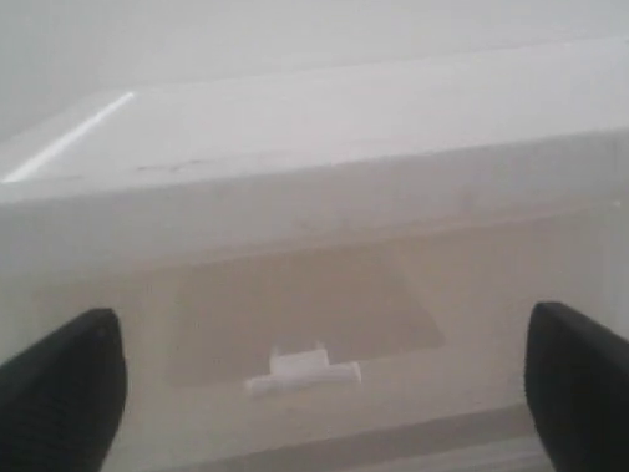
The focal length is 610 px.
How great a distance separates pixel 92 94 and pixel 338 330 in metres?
0.263

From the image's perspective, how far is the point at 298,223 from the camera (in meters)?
0.139

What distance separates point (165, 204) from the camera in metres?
0.134

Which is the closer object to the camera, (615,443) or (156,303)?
(615,443)

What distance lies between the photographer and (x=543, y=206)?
5.82 inches

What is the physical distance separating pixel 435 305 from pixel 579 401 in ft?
0.229

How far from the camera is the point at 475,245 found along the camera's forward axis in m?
0.159

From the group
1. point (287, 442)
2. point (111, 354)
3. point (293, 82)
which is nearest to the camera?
point (111, 354)

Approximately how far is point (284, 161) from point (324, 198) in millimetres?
13

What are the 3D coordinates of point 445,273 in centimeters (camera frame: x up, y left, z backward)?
(-1.0, -3.5, -16.4)

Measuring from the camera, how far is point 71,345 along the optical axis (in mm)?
97

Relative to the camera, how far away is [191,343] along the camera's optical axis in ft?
0.547

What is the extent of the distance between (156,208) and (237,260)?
0.028 m

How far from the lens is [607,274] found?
0.556 feet

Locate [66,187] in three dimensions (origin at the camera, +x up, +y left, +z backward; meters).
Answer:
(0.011, 0.055, -0.138)

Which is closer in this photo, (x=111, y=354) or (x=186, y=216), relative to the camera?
(x=111, y=354)

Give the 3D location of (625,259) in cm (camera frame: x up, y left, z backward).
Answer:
(-0.6, -8.5, -16.8)

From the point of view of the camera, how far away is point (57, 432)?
0.310 ft

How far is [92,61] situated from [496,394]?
0.293 meters

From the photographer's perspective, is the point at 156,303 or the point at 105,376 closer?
the point at 105,376

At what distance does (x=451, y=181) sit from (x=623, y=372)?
6.2cm

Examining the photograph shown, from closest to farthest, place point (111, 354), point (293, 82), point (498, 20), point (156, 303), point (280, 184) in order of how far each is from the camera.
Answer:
point (111, 354) < point (280, 184) < point (156, 303) < point (293, 82) < point (498, 20)

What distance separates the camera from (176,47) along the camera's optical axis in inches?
14.19
